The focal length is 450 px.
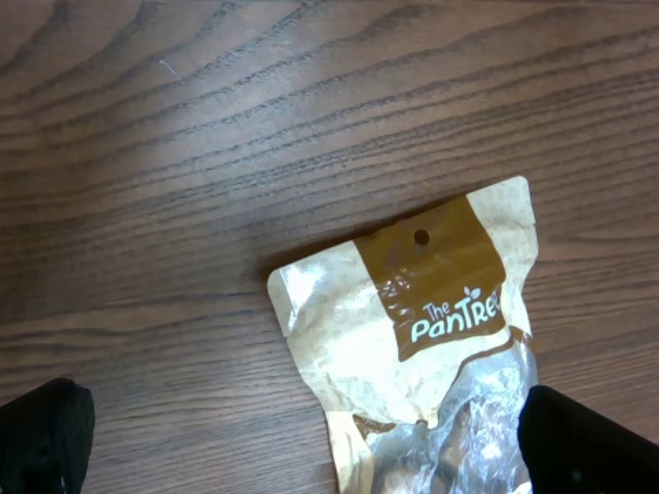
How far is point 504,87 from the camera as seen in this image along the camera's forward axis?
22.7cm

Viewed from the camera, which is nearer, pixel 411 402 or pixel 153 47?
pixel 153 47

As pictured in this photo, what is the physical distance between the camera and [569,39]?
0.23m

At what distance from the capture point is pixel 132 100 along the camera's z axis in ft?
0.56

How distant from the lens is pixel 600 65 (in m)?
0.24

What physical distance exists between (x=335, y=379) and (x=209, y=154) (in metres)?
0.11

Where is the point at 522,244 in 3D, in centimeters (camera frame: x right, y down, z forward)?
(9.8, -0.1, 23.4)

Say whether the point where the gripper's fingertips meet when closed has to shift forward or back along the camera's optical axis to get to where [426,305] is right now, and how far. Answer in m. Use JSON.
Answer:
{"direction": "forward", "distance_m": 0.103}

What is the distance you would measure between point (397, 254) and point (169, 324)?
108 millimetres

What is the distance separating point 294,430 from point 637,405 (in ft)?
0.82

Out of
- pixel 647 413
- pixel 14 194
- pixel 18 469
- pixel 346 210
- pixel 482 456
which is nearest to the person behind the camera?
pixel 18 469

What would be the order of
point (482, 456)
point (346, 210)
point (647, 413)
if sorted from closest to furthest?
point (346, 210) → point (482, 456) → point (647, 413)

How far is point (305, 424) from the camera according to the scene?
0.24 meters

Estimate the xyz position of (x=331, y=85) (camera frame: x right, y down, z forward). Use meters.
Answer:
(0.001, -0.071, 0.198)

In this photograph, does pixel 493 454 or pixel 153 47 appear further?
pixel 493 454

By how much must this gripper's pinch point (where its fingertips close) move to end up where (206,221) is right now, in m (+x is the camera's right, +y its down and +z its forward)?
(-0.047, -0.045, 0.098)

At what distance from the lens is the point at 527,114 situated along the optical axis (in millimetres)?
236

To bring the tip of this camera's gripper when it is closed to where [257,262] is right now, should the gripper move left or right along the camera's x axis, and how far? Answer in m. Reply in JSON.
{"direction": "left", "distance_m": 0.026}

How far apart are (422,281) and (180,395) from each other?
125 millimetres

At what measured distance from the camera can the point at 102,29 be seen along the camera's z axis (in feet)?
0.53

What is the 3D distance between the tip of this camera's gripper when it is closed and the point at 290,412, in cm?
14.6

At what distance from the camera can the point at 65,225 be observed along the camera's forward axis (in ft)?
0.57

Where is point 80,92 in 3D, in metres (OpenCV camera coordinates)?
(-0.096, -0.060, 0.165)

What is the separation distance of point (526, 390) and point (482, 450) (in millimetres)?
39

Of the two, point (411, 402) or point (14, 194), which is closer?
point (14, 194)

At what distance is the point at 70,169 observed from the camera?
0.17 m

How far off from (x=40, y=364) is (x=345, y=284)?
0.14 meters
